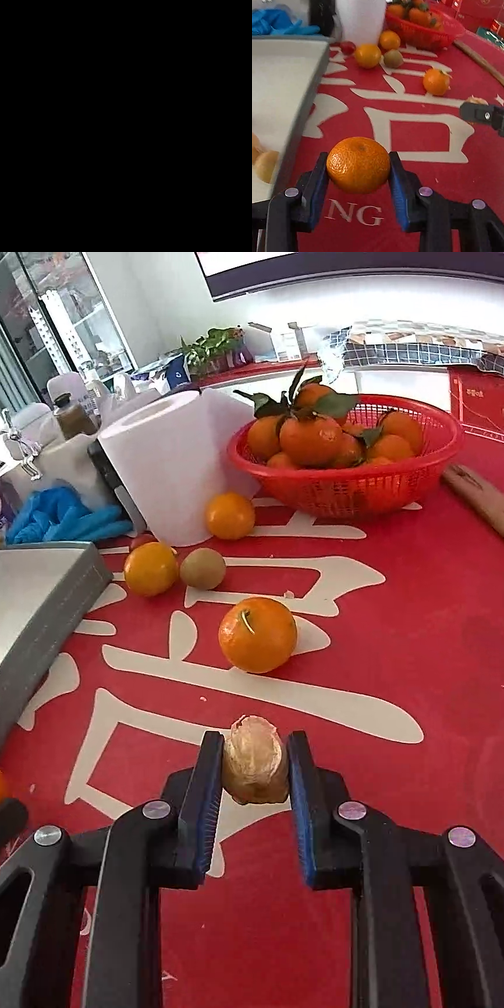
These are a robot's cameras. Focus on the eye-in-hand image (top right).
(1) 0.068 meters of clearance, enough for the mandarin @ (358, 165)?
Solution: Yes.
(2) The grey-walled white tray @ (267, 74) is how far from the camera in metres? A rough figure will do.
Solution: 0.23 meters.
